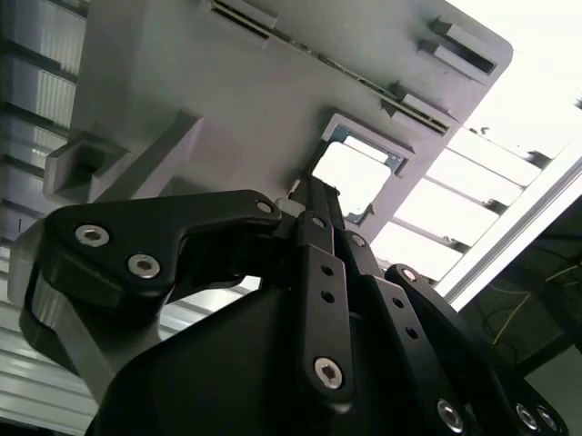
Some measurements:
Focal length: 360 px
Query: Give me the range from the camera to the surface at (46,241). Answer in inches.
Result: 2.7 in or so.
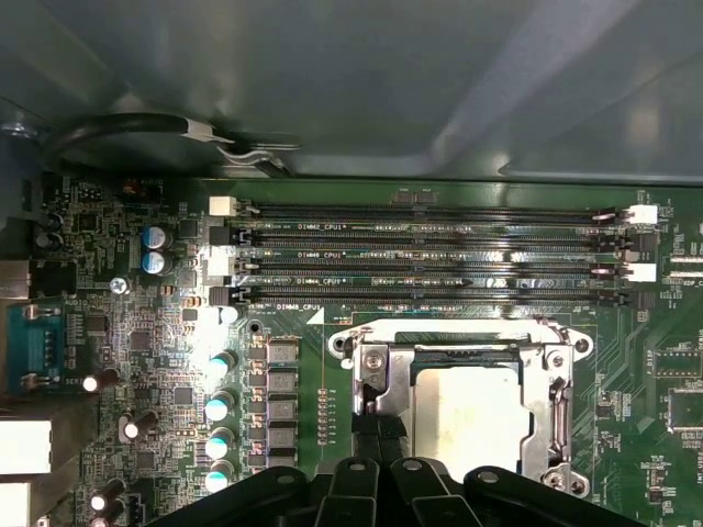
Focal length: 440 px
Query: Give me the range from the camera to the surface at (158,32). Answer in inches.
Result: 3.0 in or so.
